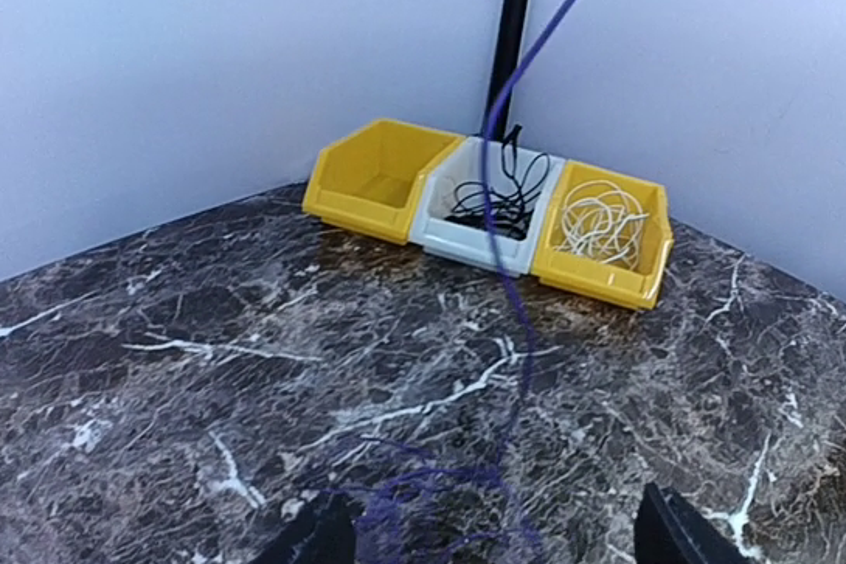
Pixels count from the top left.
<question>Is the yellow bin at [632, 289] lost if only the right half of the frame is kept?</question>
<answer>No</answer>
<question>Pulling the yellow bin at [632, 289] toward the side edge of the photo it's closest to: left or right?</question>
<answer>Right</answer>
